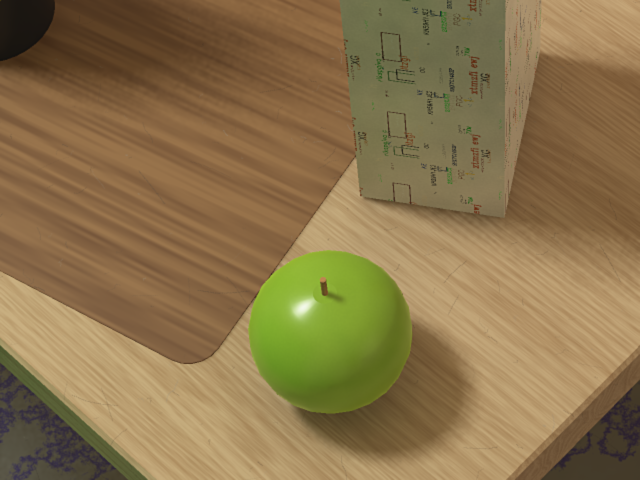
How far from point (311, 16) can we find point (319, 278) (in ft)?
0.615

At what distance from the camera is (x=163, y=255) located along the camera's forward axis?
2.844 feet

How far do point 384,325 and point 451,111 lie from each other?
0.092 m

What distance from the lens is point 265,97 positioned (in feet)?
2.978

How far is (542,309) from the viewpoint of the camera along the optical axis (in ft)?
2.754

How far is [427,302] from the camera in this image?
84.5 centimetres

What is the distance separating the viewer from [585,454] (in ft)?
4.841

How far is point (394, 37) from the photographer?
77.3 cm

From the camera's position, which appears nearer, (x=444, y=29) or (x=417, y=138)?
(x=444, y=29)

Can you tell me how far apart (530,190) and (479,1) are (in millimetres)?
148

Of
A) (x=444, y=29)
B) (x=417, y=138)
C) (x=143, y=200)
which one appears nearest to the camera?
(x=444, y=29)

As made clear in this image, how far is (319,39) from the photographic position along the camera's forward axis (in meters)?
0.923

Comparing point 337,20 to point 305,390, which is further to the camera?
point 337,20

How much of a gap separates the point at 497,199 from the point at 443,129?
51 millimetres

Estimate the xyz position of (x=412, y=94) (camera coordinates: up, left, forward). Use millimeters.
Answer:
(58, -37, 802)

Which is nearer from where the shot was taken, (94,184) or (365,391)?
(365,391)

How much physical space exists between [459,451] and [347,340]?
7.2 centimetres

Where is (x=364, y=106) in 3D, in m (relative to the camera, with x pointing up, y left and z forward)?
(0.054, -0.018, 0.816)

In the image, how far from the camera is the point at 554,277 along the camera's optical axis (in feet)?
2.779

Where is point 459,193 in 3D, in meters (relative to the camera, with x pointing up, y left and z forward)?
(0.020, -0.059, 0.855)

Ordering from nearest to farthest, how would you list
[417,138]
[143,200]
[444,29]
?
[444,29] < [417,138] < [143,200]

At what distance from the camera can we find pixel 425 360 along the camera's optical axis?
0.831m

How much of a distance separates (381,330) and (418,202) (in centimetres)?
10.3
